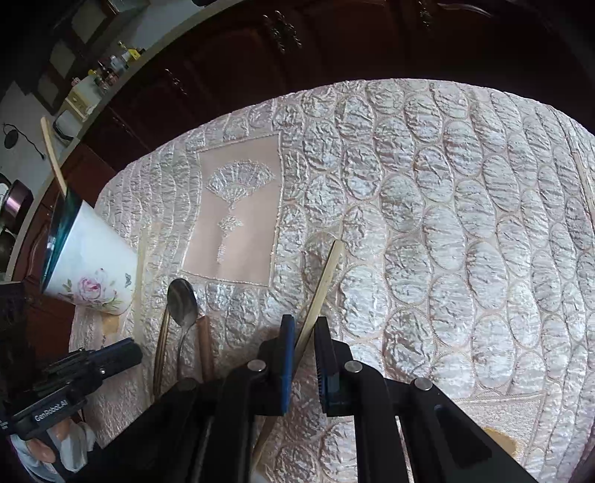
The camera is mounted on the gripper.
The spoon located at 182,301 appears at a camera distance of 165 millimetres.
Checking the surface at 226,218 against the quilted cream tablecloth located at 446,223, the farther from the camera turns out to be the surface at 226,218.
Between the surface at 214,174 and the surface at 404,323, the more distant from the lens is the surface at 214,174.
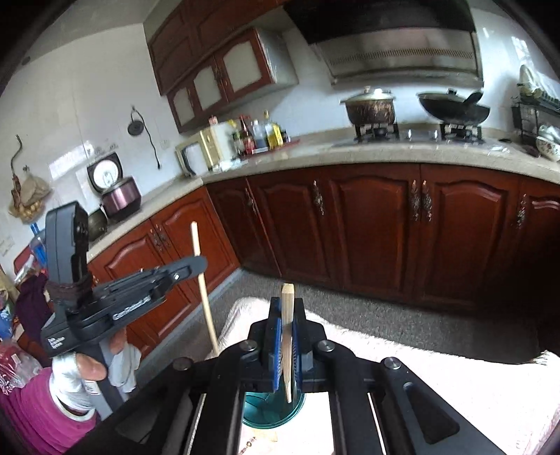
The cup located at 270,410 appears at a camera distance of 247 millimetres.
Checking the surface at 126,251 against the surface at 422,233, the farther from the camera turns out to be the surface at 126,251.
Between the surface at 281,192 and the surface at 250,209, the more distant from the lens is the surface at 250,209.
